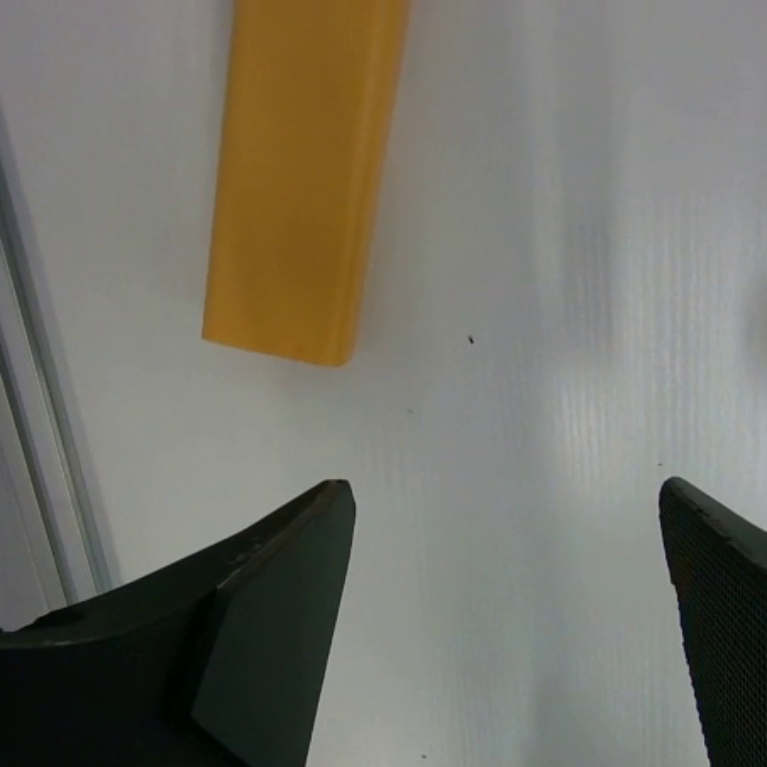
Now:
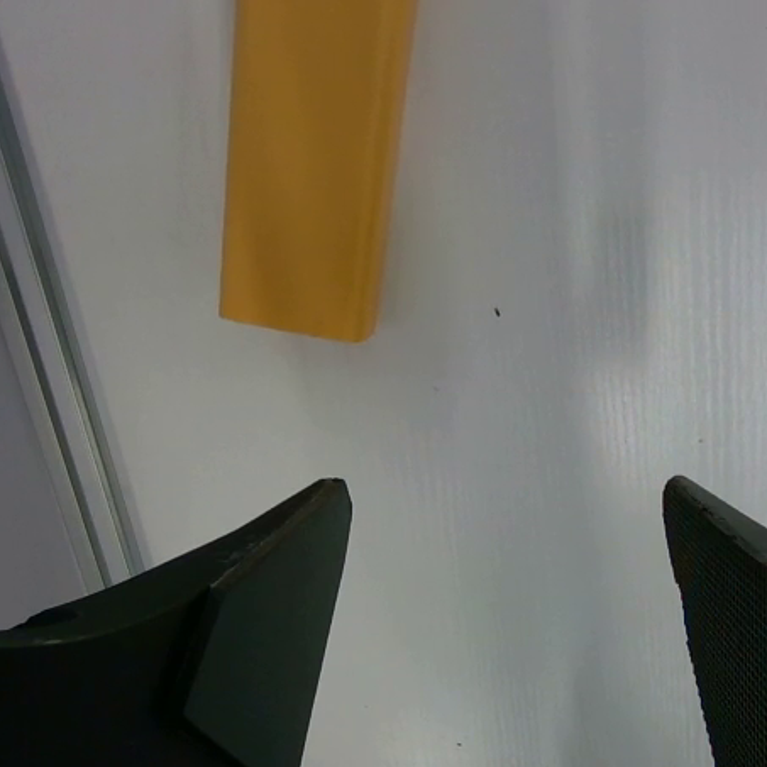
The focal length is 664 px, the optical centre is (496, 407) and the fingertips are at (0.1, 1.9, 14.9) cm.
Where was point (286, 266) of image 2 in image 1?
[271, 290]
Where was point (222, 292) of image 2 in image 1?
[206, 313]
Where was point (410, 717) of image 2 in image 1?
[376, 728]
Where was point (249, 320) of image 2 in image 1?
[231, 343]
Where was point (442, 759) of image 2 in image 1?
out of view
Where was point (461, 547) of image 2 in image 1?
[430, 563]
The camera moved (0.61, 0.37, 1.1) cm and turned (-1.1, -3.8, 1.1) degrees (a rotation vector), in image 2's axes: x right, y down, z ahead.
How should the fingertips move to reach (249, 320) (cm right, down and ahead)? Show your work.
Match in image 1: (231, 343)
Lens distortion: small
With the camera's turn undone = (231, 343) rotated by (1.1, 3.8, -1.1) degrees = (279, 336)
Parallax in x = 279 − 249 = 30 px
Pixels from centre = 279 − 496 = -217 px
Depth = (focal length × move right − pixels from centre × move ahead) / parallax = (664 × 0.61 − (-217) × 1.1) / 30 = (405.04 − (-238.7)) / 30 = 643.74 / 30 = 21.5 cm
Right of the camera = (x − centre x) × depth / focal length = (249 − 496) × 21.5 / 664 = -8.0 cm
Down from the camera = (y − centre y) × depth / focal length = (320 − 407) × 21.5 / 664 = -2.8 cm
Offset = (right, down, depth) − fingertips = (-8.0, -2.8, 21.5) − (0.1, 1.9, 14.9) = (-8.1, -4.7, 6.6) cm
Between the fingers? no
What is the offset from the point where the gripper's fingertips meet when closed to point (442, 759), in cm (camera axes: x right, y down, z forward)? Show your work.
Match in image 1: out of view, so can't triangulate
Estimated depth ≈ 30.9 cm
Right of the camera = (x − centre x) × depth / focal length = (442 − 496) × 30.9 / 664 = -2.5 cm
Down from the camera = (y − centre y) × depth / focal length = (759 − 407) × 30.9 / 664 = 16.4 cm
Offset = (right, down, depth) − fingertips = (-2.5, 16.4, 30.9) − (0.1, 1.9, 14.9) = (-2.6, 14.5, 16.0) cm
Between the fingers? no
